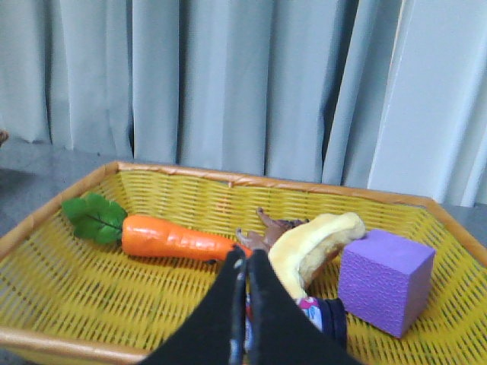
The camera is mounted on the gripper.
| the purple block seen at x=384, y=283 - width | 8.4 cm. |
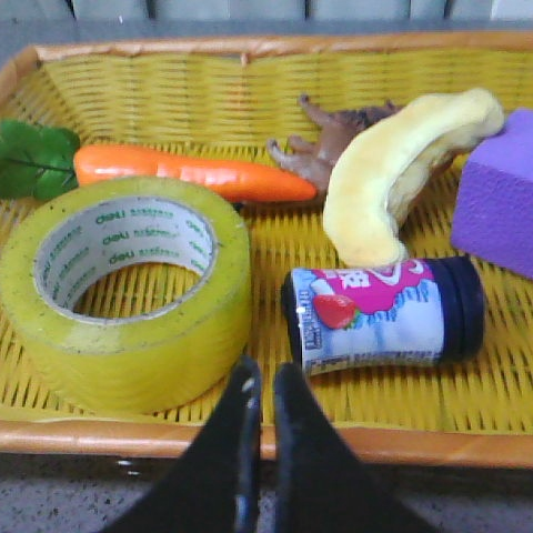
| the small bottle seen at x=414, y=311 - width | 4.0 cm. |
